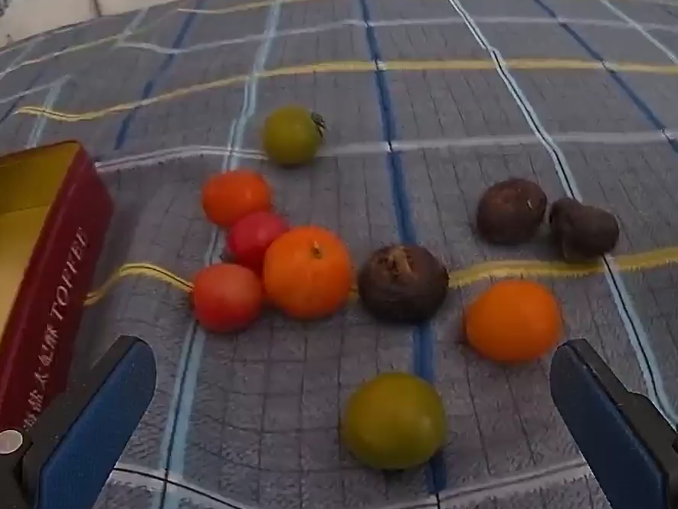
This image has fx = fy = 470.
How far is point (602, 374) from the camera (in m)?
0.08
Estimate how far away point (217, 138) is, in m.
0.31
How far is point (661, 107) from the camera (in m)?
0.32
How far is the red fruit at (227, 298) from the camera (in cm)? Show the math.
Actual size ≈ 3.1 cm
Opposite edges: (227, 264), (227, 333)
Size in pixels = 333 − 264 = 69 px
Distance = focal length × actual size ÷ size in pixels = 470 × 3.1 ÷ 69 = 21.1 cm
